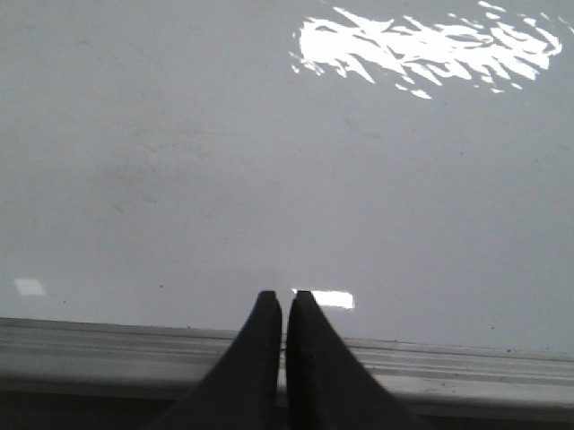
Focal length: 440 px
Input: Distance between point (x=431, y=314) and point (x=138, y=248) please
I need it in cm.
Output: About 11.8 centimetres.
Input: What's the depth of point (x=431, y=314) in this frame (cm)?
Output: Its depth is about 17.6 centimetres.
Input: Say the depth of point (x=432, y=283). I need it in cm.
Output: 17.8 centimetres, roughly.
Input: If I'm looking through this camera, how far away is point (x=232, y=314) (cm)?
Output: Close to 17.0 centimetres.
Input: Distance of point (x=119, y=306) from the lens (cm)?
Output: 16.8 centimetres, roughly.
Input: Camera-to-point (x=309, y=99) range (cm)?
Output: It's about 18.5 centimetres away.
